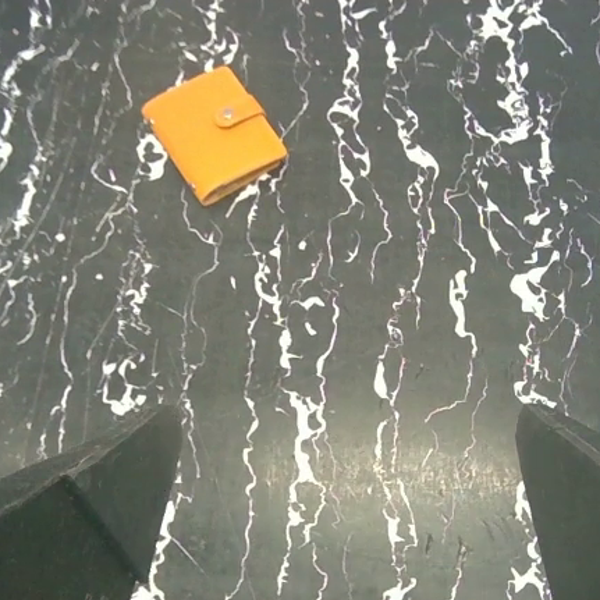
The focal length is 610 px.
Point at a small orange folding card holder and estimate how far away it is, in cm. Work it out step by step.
Pixel: (212, 128)
Endpoints: (171, 159), (259, 105)
Size in pixels = √((259 − 171)² + (159 − 105)²) = 103 px
True size ≈ 8.2 cm
Depth = focal length × true size ÷ size in pixels = 610 × 8.2 ÷ 103 = 48.6 cm
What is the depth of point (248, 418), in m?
0.42
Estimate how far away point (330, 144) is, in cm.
49.1
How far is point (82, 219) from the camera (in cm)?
47.1
